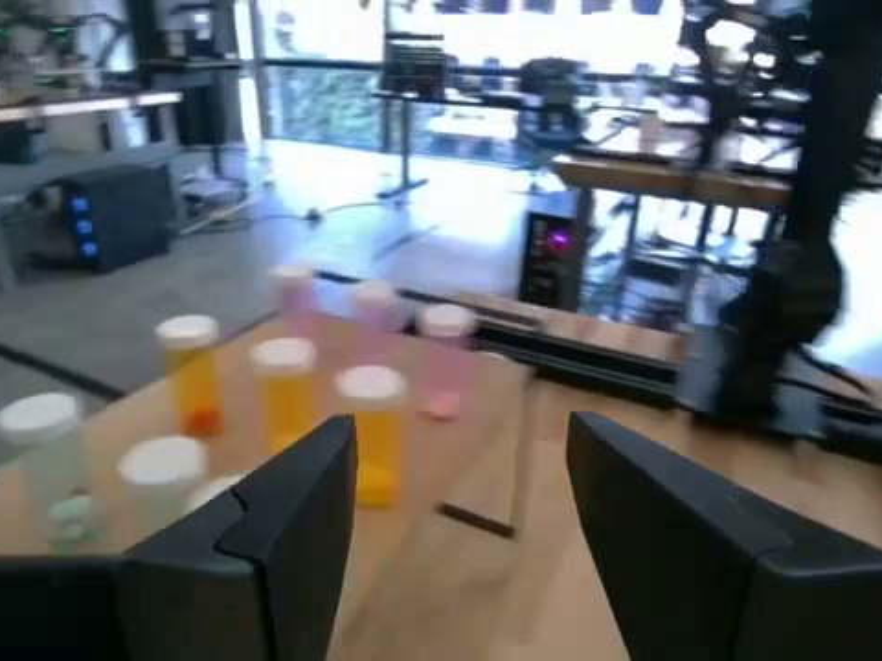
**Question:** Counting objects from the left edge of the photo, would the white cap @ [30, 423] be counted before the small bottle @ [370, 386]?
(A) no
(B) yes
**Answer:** (B)

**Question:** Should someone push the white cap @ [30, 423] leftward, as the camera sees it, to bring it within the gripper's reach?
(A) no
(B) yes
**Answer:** (A)

